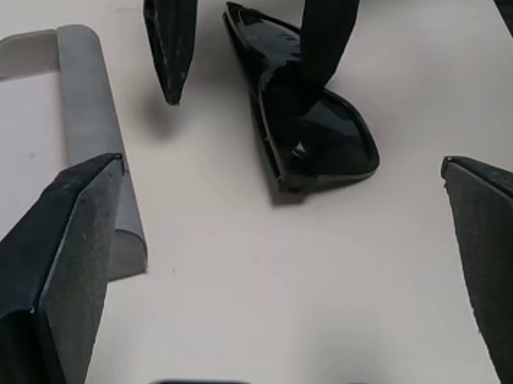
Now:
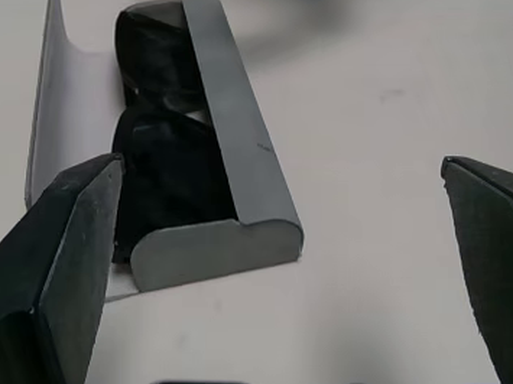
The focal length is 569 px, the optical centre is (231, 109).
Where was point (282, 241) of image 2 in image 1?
[125, 252]
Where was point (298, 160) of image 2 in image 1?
[157, 180]
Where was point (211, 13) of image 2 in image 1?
[85, 45]
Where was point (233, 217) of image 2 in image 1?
hidden
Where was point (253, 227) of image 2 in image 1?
hidden
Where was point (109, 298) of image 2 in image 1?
out of view
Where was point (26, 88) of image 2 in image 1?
out of view
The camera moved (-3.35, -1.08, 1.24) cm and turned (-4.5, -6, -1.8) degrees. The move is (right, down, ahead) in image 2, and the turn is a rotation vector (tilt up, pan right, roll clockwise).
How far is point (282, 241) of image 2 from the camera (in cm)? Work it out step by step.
Same point in image 1: (125, 252)
Lens distortion: small
Corrected for the turn = (125, 252) rotated by (4.5, 6, 1.8) degrees = (183, 201)
Parallax in x = 183 − 282 = -99 px
Pixels from centre = 183 − 231 = -48 px
Depth = (focal length × move right − pixels from centre × move ahead) / parallax = (569 × (-3.35) − (-48) × 1.24) / (-99) = (-1906.15 − (-59.52)) / (-99) = -1846.63 / (-99) = 18.7 cm
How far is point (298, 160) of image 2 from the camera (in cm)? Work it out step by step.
Same point in image 1: (157, 180)
Lens distortion: small
Corrected for the turn = (157, 180) rotated by (4.5, 6, 1.8) degrees = (216, 133)
Parallax in x = 216 − 298 = -82 px
Pixels from centre = 216 − 231 = -15 px
Depth = (focal length × move right − pixels from centre × move ahead) / parallax = (569 × (-3.35) − (-15) × 1.24) / (-82) = (-1906.15 − (-18.6)) / (-82) = -1887.55 / (-82) = 23.0 cm
